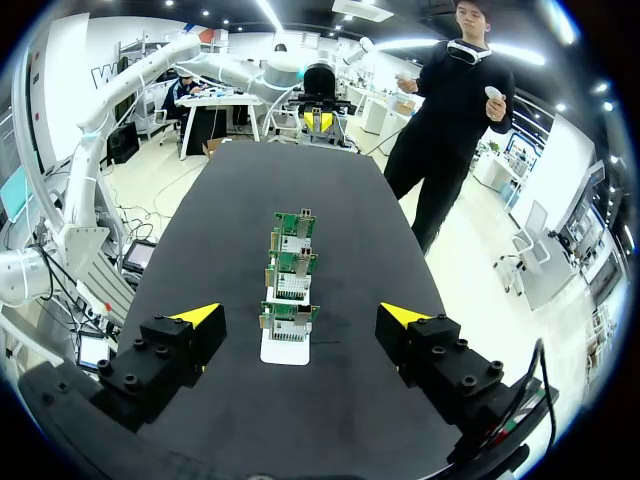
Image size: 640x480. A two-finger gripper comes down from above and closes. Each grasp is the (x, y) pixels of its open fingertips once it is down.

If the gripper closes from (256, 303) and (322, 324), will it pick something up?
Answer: Yes

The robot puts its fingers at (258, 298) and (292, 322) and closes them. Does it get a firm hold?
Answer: No

